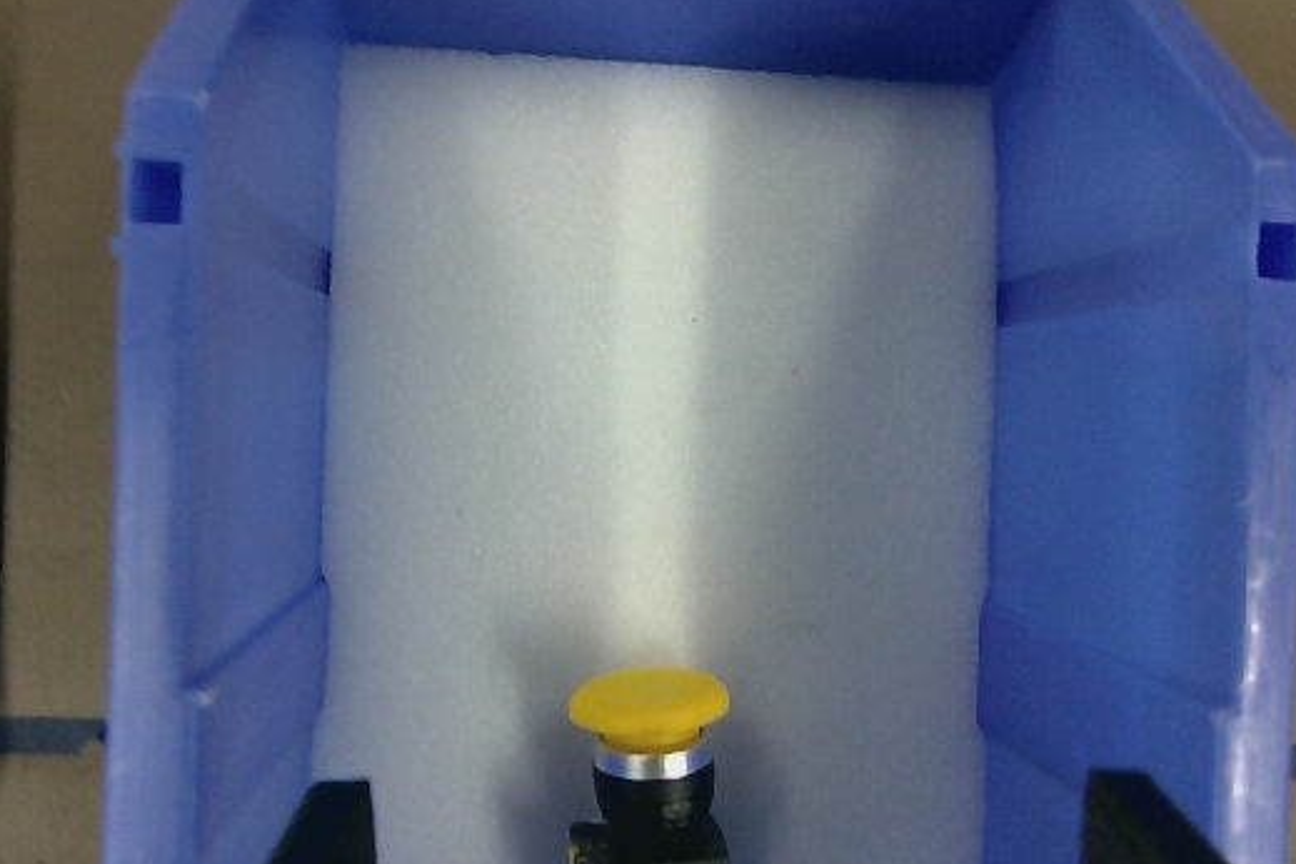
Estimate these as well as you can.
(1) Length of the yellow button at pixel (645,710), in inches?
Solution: approximately 1.5 in
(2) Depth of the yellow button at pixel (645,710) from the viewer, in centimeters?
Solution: approximately 27.4 cm
